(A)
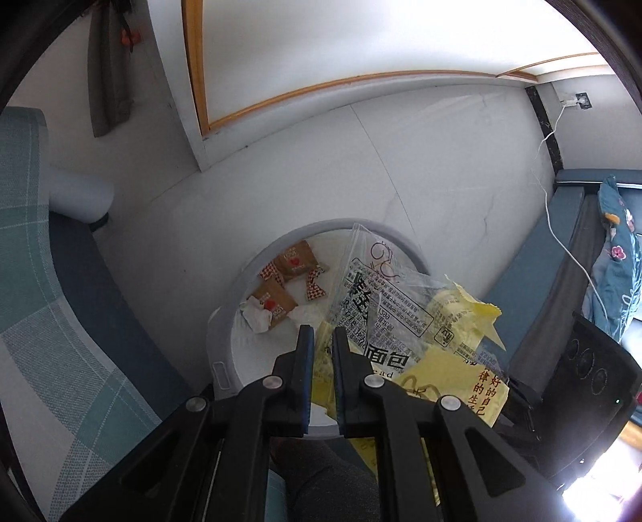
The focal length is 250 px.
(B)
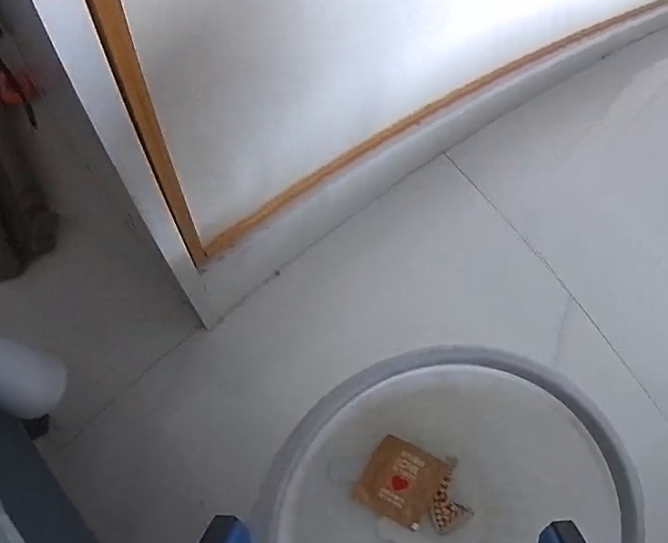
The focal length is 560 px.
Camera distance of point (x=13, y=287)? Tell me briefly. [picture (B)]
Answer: Approximately 19.2 inches.
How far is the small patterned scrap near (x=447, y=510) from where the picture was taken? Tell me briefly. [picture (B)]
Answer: Its depth is about 16.9 inches.
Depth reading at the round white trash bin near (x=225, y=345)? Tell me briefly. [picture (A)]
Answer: It's roughly 5.9 inches from the lens.
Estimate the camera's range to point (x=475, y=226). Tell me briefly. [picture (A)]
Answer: It's roughly 21.3 inches from the lens.
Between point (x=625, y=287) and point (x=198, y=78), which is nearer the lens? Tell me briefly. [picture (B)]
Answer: That would be point (x=198, y=78).
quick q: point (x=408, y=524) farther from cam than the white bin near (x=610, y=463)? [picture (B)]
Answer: yes
